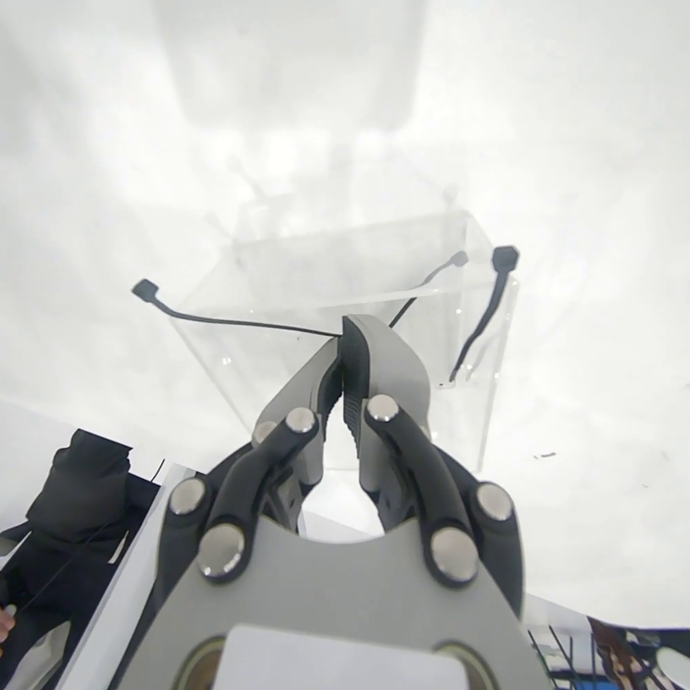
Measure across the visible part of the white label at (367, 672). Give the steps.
True span ≈ 3.7 cm
Endpoints: (217, 672), (466, 672)
Apparent span = 466 - 217 = 249 px
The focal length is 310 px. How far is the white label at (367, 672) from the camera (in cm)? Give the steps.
Depth = focal length * true span / apparent span = 310 * 3.7 / 249 = 4.6 cm
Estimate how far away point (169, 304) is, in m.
0.140
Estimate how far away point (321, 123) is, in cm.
9.0
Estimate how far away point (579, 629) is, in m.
2.531
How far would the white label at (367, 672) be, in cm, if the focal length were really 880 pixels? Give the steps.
Depth = focal length * true span / apparent span = 880 * 3.7 / 249 = 13.1 cm
